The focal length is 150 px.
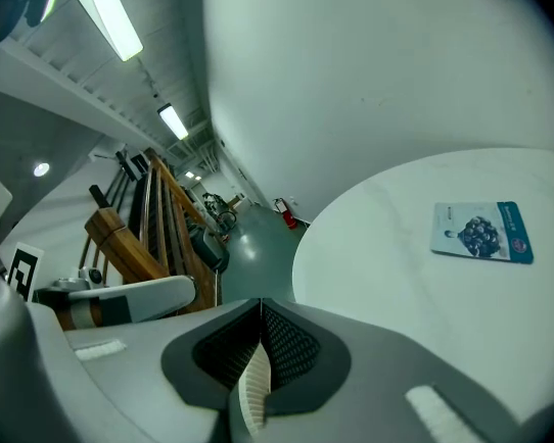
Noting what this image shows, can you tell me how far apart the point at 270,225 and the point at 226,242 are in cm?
111.4

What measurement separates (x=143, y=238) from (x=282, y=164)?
127.7 cm

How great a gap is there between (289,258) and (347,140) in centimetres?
124.5

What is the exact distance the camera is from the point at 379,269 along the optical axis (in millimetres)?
192

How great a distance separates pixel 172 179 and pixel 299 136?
2.354 m

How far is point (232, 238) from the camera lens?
3.042 meters

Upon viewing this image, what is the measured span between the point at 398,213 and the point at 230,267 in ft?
7.051

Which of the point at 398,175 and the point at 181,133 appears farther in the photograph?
the point at 181,133

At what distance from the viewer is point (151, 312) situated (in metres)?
0.076

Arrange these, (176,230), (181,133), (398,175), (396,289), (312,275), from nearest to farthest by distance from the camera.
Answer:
(396,289)
(312,275)
(398,175)
(176,230)
(181,133)

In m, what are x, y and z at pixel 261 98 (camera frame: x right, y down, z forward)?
(-0.092, -0.848, 0.896)

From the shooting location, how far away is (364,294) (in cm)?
17.8

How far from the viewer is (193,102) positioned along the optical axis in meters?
2.059

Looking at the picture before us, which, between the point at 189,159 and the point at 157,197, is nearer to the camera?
the point at 157,197

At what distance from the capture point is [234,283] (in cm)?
174.2

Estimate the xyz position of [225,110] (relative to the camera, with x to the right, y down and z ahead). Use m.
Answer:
(-0.596, -1.345, 1.567)

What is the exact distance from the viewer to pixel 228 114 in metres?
1.590

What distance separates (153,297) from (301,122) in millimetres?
965

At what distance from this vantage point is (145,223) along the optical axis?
3.172 ft

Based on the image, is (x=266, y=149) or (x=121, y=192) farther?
(x=121, y=192)

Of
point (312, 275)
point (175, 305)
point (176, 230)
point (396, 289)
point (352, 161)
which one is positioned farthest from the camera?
point (176, 230)

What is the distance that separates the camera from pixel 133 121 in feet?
4.605

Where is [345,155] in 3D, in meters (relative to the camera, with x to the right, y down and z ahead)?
(0.338, -0.318, 0.695)
